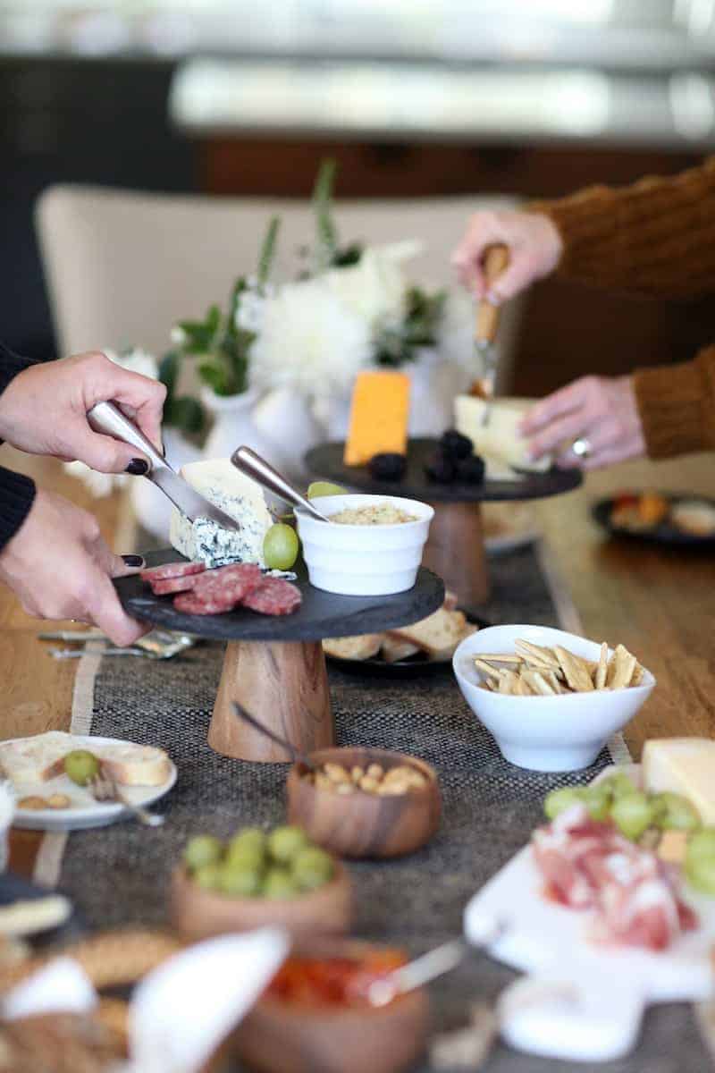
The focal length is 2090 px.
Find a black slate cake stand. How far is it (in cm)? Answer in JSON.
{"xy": [279, 654], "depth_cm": 158.4}
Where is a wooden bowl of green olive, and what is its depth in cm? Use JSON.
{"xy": [259, 884], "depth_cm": 126.6}
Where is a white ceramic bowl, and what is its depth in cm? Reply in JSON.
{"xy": [547, 715], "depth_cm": 153.5}
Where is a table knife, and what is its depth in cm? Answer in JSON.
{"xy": [489, 325], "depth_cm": 223.6}
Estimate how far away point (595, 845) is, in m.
1.335
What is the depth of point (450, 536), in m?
2.008
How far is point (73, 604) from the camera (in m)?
1.536
